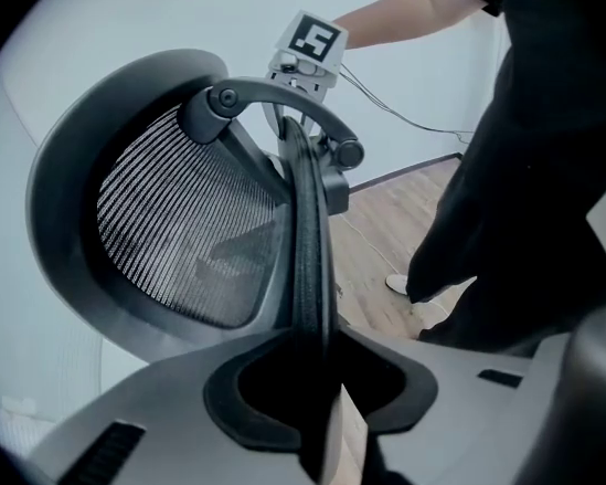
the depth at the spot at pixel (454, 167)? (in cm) 153.4 cm
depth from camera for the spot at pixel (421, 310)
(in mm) 864 mm
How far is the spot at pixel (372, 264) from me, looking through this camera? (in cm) 118.9 cm
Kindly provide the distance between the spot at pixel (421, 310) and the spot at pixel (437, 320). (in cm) 12.7 cm
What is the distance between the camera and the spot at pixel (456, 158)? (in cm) 155.9 cm
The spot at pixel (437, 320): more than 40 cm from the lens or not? yes
